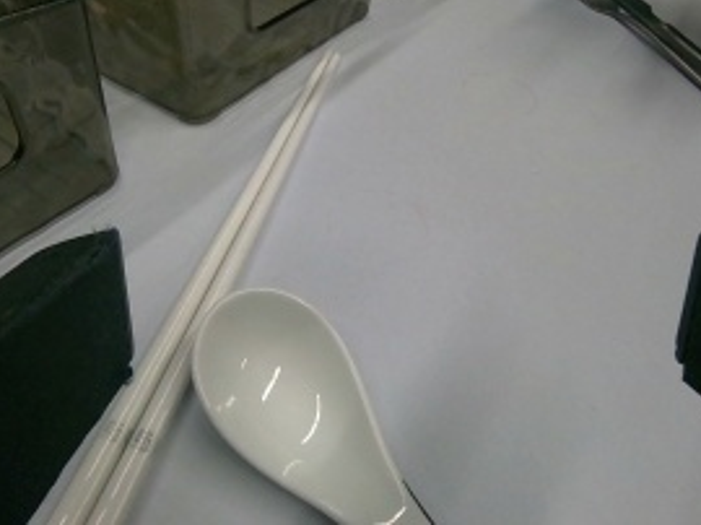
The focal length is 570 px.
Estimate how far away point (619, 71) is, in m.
0.33
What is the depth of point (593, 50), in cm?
34.1
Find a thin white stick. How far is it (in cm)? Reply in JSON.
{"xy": [112, 437], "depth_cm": 15.4}
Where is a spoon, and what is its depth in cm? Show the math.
Position in the image: (279, 388)
Edge pixels: (240, 452), (364, 392)
Span in pixels = √((364 - 240)² + (452 - 392)²) = 138 px
Physical span ≈ 3.7 cm
Depth = focal length · physical span / span in pixels = 570 · 3.7 / 138 = 15.3 cm
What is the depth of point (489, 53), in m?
0.33
